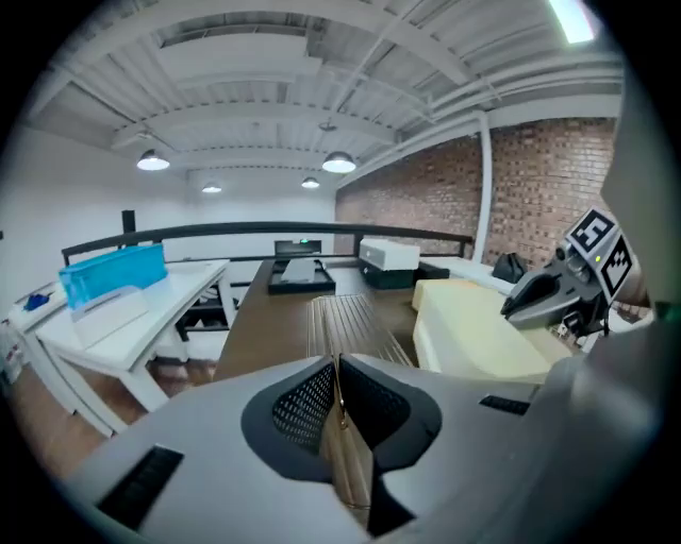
Question: Which is more close to camera, the spot at (285, 230) or the point at pixel (347, 320)?
Answer: point at pixel (347, 320)

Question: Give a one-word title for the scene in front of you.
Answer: Workspace

Question: How far into the scene is the spot at (232, 250), counting from the camera (feet)?
Answer: 14.7

Question: Would you say the spot at (306, 238) is behind the spot at (342, 199), depth-wise, from the camera's view? Reply YES or NO.
Answer: YES

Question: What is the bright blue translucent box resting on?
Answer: The blue box is resting on a white table on the left.

Question: From the camera's point of view, is the spot at (262, 247) or the spot at (259, 358) farther away?
Answer: spot at (262, 247)

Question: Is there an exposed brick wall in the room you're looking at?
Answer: Yes, on the right.

